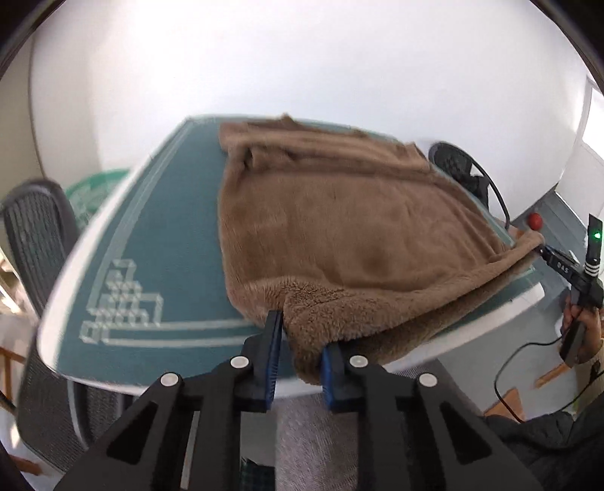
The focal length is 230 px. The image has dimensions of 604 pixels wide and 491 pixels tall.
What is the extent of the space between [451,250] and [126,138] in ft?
2.901

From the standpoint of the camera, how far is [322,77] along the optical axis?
0.592 metres

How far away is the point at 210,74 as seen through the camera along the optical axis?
482 millimetres

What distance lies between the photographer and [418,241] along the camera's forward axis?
247mm

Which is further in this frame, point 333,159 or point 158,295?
point 333,159

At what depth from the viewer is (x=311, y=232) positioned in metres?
0.225

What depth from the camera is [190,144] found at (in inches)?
15.71

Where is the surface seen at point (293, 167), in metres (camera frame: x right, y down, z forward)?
(-0.007, -0.128, 0.316)

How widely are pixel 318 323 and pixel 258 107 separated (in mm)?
733

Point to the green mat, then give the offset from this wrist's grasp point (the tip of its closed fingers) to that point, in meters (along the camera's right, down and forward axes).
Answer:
(170,234), offset (-0.130, -0.058, 0.081)

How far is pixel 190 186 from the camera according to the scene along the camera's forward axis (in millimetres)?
279

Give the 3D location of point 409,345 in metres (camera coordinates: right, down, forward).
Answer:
(0.078, 0.062, 0.141)

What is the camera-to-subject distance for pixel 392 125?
775mm

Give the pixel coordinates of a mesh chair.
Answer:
(34, 234)

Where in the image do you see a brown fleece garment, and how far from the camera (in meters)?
(359, 234), 0.234 meters

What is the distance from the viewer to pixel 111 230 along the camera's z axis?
0.661 ft

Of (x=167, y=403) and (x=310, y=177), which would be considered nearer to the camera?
(x=167, y=403)

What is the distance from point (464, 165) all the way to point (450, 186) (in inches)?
30.79

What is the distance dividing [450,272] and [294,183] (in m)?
0.219

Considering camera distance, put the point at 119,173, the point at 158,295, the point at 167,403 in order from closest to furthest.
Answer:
the point at 167,403 → the point at 158,295 → the point at 119,173
